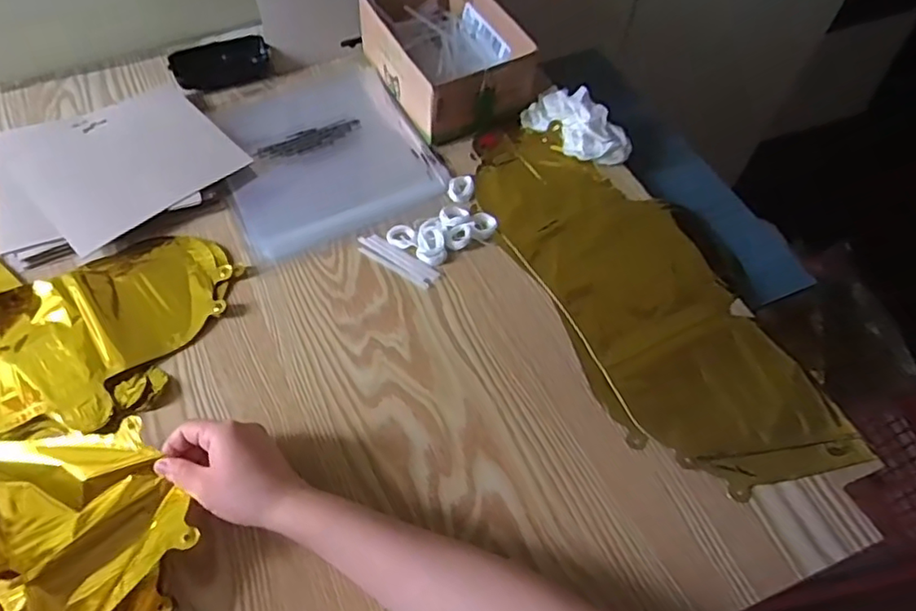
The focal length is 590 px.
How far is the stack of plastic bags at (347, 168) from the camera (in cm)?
62.8
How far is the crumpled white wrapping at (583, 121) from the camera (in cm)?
60.9
